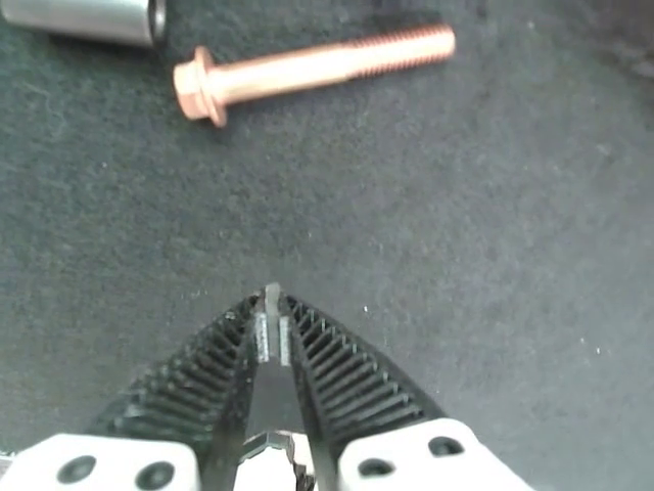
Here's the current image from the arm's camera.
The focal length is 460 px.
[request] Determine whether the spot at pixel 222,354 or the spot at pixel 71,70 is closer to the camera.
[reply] The spot at pixel 222,354.
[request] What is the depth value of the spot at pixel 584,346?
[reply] 16.0 centimetres.
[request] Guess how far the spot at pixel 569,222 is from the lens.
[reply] 14.0 centimetres.
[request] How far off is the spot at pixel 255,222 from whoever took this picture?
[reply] 15.1 centimetres.
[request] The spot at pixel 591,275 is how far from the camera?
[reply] 14.7 centimetres.
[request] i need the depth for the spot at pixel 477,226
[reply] 14.4 centimetres.
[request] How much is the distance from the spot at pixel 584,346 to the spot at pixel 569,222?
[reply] 4.9 centimetres.
